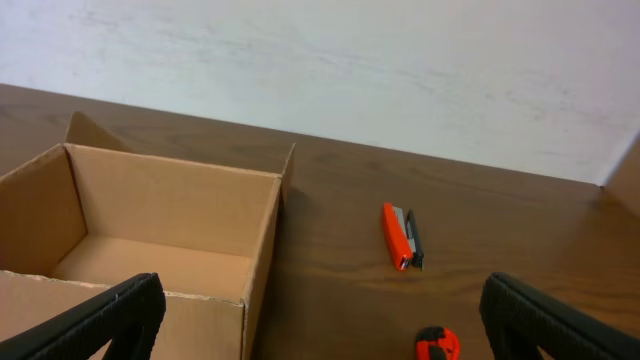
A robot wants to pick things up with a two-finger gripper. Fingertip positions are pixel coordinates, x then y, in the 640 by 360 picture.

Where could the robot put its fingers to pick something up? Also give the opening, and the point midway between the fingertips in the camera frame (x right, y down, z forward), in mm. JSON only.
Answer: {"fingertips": [[376, 233], [424, 240]], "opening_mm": 60, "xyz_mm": [100, 70, 389]}

